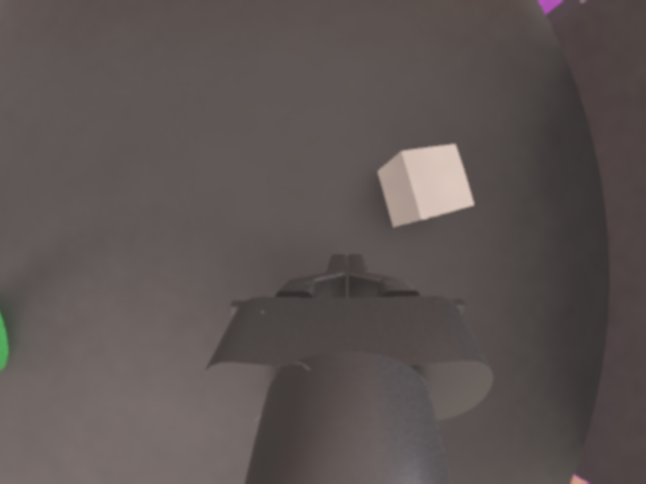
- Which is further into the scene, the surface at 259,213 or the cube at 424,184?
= surface at 259,213
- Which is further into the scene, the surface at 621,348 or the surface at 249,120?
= surface at 621,348
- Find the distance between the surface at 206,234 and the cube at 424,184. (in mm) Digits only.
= 174
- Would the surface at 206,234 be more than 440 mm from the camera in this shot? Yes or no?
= no
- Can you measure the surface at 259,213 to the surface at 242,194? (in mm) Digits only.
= 21
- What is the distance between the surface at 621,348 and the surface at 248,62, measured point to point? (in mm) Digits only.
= 777
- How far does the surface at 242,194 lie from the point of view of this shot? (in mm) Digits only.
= 234
